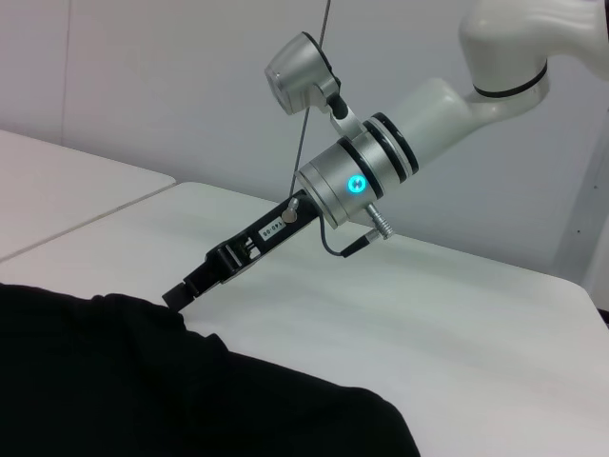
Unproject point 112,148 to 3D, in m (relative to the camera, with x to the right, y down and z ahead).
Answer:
(-0.298, -0.135, 0.936)

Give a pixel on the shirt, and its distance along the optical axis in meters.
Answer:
(144, 382), 0.380 meters

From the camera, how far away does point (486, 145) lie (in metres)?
0.819

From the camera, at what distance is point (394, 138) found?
0.451 m

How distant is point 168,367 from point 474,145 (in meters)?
0.586

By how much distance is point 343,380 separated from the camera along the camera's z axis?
0.455 metres

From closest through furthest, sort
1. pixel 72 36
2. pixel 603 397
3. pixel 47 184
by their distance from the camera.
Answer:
pixel 603 397 → pixel 47 184 → pixel 72 36

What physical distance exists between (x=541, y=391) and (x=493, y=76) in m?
0.266

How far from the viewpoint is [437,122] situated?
45.2 centimetres

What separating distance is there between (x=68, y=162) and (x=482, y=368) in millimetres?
644

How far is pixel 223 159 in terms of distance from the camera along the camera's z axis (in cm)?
90.4

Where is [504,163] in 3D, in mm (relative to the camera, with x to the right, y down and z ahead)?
(290, -97, 821)

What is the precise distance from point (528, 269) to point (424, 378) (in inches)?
15.57

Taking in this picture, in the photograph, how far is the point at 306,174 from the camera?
0.458 meters

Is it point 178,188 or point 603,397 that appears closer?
point 603,397

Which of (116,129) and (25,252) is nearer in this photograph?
(25,252)

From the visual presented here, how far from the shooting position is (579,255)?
6.869 ft

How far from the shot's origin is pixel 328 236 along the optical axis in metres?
0.780
